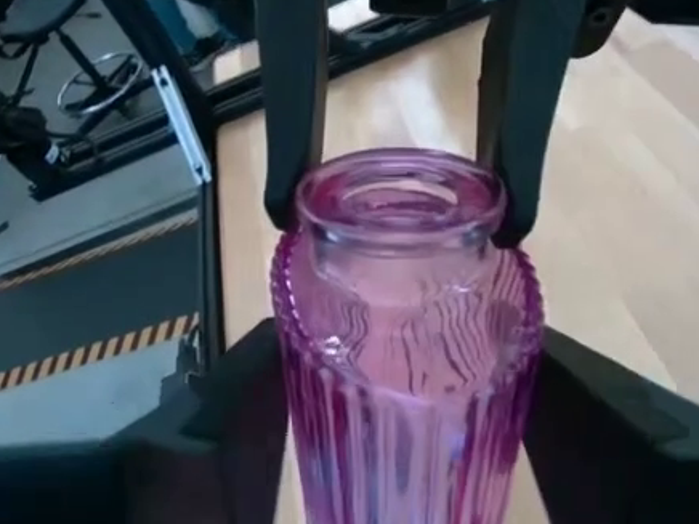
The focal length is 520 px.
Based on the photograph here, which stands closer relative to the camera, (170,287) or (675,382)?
(675,382)

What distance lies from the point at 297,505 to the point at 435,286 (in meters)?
0.346

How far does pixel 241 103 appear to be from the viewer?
710 mm

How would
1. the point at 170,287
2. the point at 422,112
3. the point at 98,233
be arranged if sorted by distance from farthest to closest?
the point at 98,233 > the point at 170,287 > the point at 422,112

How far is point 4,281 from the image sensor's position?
2.185 metres

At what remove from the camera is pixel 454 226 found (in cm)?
9.5

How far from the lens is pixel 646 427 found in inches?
2.48

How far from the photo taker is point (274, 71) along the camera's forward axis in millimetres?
92

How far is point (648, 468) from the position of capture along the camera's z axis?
6.1 centimetres

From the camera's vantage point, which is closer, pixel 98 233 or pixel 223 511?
pixel 223 511

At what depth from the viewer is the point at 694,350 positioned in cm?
36.7

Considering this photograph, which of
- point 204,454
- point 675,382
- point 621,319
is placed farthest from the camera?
point 621,319

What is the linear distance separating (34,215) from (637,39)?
2555 millimetres

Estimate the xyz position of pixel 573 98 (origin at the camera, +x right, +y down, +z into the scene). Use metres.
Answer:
(0.233, -0.170, 0.543)

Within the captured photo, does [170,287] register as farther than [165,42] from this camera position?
Yes

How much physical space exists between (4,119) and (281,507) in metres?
0.616

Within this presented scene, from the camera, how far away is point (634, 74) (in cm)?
53.6

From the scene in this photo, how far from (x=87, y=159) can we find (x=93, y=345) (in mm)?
1280

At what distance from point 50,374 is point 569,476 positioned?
2051 mm

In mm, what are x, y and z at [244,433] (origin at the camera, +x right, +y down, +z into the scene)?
(-15, 25, 75)

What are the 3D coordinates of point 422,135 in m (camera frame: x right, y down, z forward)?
(0.081, -0.141, 0.581)

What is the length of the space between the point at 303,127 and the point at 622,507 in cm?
7.3

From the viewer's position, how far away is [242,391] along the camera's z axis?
0.074 m
